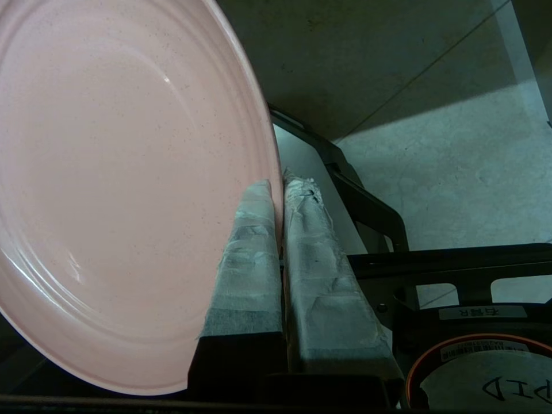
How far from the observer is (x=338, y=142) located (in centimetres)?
66.1

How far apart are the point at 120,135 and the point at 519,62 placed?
1.943 ft

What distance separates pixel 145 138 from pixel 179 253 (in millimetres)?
58

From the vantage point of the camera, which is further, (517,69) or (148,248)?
(517,69)

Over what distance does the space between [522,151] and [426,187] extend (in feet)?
0.469

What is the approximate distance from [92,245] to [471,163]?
593 mm

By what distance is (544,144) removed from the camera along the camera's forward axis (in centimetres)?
57.3

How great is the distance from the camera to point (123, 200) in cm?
18.3

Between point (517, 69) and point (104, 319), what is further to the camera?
point (517, 69)

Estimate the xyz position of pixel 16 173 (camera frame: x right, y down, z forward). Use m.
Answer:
(-0.140, -0.018, 0.186)

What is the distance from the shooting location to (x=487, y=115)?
583mm

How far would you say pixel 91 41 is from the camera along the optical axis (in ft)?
0.522

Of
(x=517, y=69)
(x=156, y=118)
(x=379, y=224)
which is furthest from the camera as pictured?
(x=517, y=69)

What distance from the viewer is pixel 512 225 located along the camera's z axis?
0.621 metres

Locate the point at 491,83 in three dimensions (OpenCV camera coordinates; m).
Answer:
(0.320, -0.184, 0.568)

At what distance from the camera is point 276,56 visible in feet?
2.125

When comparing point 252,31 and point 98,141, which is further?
point 252,31

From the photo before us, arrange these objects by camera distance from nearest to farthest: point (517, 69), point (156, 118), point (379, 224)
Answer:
point (156, 118), point (379, 224), point (517, 69)

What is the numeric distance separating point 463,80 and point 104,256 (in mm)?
582

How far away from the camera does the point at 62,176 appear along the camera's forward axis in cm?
18.7

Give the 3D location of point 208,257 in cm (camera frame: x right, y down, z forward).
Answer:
(-3.2, 2.4, 17.2)

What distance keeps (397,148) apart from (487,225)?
196 mm

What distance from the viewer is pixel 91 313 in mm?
193
